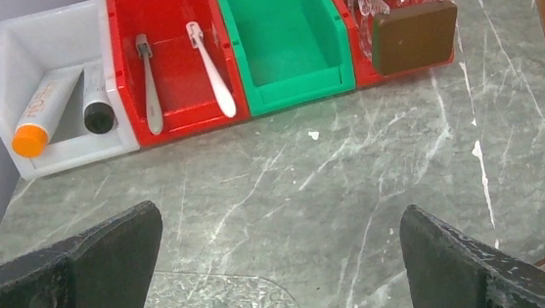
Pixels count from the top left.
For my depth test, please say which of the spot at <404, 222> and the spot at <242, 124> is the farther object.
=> The spot at <242, 124>
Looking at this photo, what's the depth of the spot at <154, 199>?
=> Around 18 in
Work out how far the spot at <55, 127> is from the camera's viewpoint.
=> Around 18 in
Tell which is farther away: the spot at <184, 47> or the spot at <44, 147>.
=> The spot at <184, 47>
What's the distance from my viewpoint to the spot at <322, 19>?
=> Around 19 in
